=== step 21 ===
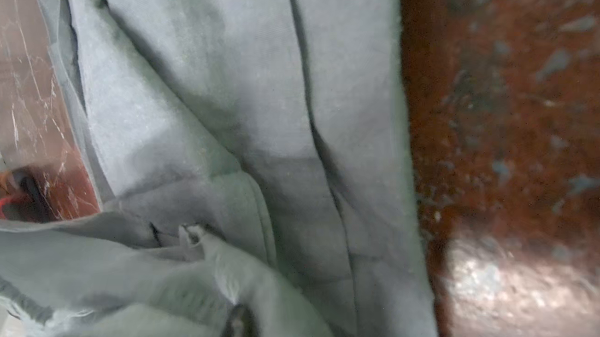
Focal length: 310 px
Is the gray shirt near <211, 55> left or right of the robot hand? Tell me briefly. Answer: Easy: left.
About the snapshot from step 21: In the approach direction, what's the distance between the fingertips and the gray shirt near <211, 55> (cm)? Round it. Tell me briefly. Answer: 6 cm in the pointing direction.
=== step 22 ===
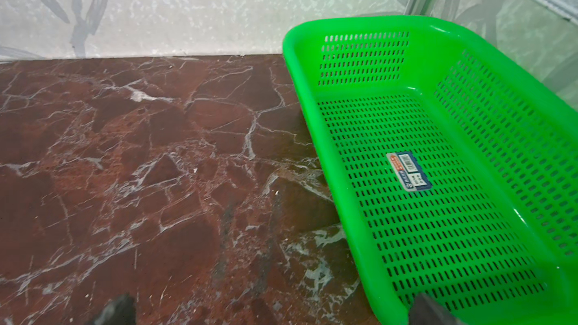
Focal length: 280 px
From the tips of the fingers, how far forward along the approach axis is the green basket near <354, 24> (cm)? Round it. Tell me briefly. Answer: 35 cm from the fingertips.
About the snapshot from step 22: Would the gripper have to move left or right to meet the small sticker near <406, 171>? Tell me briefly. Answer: Right for the small sticker near <406, 171>.
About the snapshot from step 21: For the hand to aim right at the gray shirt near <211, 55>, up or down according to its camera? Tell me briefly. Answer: Up, as the camera sees it.
